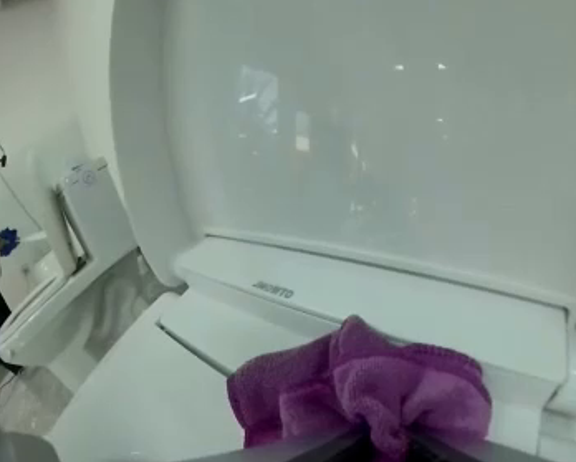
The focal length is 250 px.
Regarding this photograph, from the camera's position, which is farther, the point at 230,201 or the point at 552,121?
the point at 230,201

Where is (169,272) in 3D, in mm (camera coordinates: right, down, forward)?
(-134, 40, 290)

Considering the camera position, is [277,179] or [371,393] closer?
[371,393]

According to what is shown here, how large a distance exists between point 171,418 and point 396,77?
10.14 inches

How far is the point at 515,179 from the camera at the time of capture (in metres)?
0.09

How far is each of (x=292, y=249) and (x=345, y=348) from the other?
0.11 meters

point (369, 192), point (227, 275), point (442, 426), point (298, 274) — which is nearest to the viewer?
point (442, 426)

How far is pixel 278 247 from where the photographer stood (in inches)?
8.40

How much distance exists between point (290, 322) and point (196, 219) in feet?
0.57

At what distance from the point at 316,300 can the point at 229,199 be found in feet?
0.45

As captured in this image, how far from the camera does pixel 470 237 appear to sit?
0.357ft

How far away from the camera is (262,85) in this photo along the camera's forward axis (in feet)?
0.60

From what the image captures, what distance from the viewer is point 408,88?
4.56 inches

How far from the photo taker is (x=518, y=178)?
86mm

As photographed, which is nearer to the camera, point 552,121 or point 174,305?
point 552,121

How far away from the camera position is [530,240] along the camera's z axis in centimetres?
8.6

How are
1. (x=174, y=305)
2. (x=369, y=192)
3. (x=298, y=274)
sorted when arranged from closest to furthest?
1. (x=369, y=192)
2. (x=298, y=274)
3. (x=174, y=305)

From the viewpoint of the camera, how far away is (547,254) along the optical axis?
8.0 cm

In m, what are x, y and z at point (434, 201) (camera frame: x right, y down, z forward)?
(0.075, -0.020, 0.120)

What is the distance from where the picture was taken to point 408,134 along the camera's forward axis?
4.80 inches

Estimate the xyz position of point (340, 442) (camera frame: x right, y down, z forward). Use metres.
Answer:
(0.013, 0.076, 0.070)

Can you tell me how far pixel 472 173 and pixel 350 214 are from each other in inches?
3.08

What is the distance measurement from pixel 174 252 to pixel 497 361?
1.015 feet
